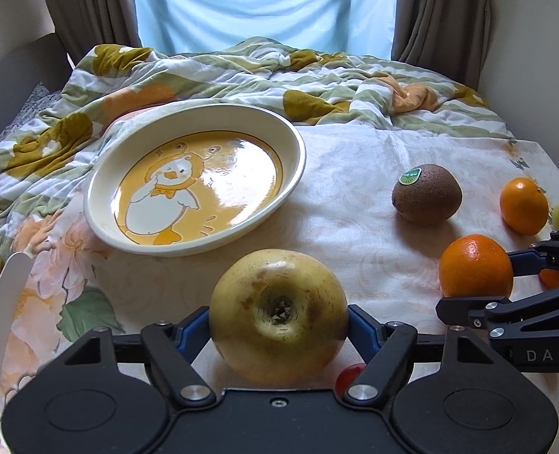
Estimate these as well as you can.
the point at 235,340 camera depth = 11 cm.
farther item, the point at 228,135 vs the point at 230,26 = The point at 230,26.
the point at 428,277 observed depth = 18 cm.
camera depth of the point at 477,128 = 66 cm.
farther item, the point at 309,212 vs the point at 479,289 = The point at 309,212.
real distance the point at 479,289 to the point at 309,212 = 14 cm.
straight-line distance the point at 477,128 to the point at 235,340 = 88 cm.
